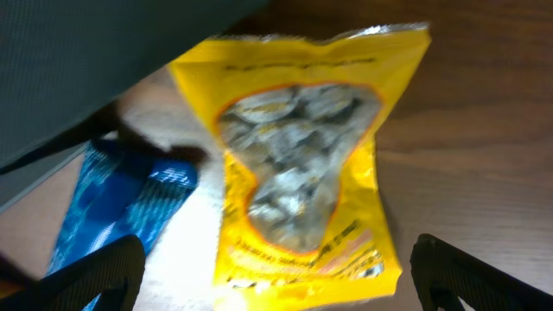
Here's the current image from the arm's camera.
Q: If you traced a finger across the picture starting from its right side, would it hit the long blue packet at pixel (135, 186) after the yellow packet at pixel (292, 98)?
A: yes
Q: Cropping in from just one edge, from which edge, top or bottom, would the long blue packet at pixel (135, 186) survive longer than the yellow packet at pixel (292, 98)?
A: top
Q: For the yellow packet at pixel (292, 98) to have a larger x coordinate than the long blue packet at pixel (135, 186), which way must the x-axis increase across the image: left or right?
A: right
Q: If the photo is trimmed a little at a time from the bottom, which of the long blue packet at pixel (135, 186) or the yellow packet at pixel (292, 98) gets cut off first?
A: the long blue packet
